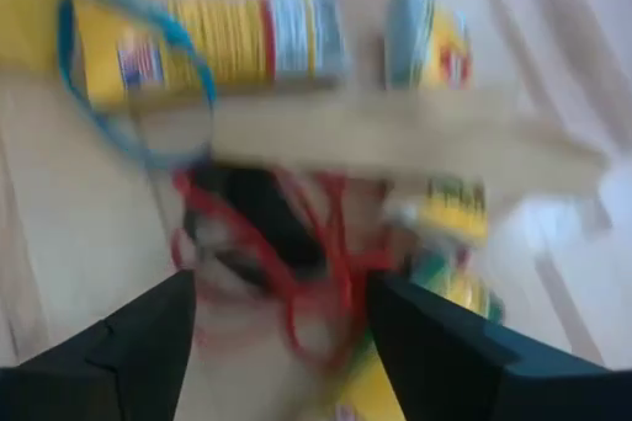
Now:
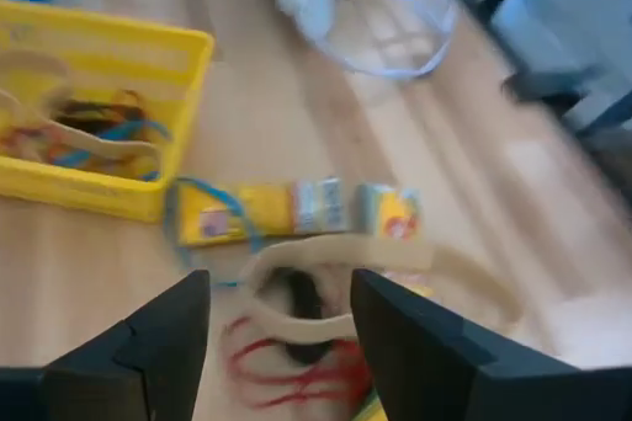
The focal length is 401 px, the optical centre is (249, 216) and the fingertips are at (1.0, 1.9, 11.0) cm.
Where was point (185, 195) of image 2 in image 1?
[87, 17]
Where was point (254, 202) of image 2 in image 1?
[205, 26]
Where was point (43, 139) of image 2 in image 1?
out of view
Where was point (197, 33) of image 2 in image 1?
out of view
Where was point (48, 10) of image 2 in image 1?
out of view
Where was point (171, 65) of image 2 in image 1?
out of view
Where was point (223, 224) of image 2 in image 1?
[157, 69]
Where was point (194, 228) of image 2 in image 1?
[110, 77]
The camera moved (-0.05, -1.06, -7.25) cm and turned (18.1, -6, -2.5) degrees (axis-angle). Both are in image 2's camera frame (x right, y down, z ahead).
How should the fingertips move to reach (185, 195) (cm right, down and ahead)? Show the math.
In image 1: (87, 17)
Lens distortion: small
Corrected for the turn = (87, 17) rotated by (-18.1, 6, 2.5) degrees = (152, 156)
Disparity in y = 156 - 195 = -39 px
Pixels from centre = 156 - 216 = -60 px
Depth = (focal length * move down - pixels from centre * move ahead) / disparity = (401 * (-1.06) - (-60) * (-7.25)) / (-39) = (-425.06 - 435) / (-39) = -860.06 / (-39) = 22.1 cm
Right of the camera = (x - centre x) * depth / focal length = (185 - 249) * 22.1 / 401 = -3.5 cm
Down from the camera = (y - centre y) * depth / focal length = (195 - 216) * 22.1 / 401 = -1.2 cm
Offset = (right, down, depth) - fingertips = (-3.5, -1.2, 22.1) - (1.0, 1.9, 11.0) = (-4.5, -3.1, 11.1) cm
Would the fingertips close on that exact spot? no
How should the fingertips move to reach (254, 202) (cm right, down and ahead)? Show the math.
In image 1: (205, 26)
Lens distortion: small
Corrected for the turn = (205, 26) rotated by (-18.1, 6, 2.5) degrees = (254, 165)
Disparity in y = 165 - 202 = -37 px
Pixels from centre = 165 - 216 = -51 px
Depth = (focal length * move down - pixels from centre * move ahead) / disparity = (401 * (-1.06) - (-51) * (-7.25)) / (-37) = (-425.06 - 369.75) / (-37) = -794.81 / (-37) = 21.5 cm
Right of the camera = (x - centre x) * depth / focal length = (254 - 249) * 21.5 / 401 = 0.3 cm
Down from the camera = (y - centre y) * depth / focal length = (202 - 216) * 21.5 / 401 = -0.8 cm
Offset = (right, down, depth) - fingertips = (0.3, -0.8, 21.5) - (1.0, 1.9, 11.0) = (-0.7, -2.7, 10.5) cm
Would the fingertips close on that exact spot? no
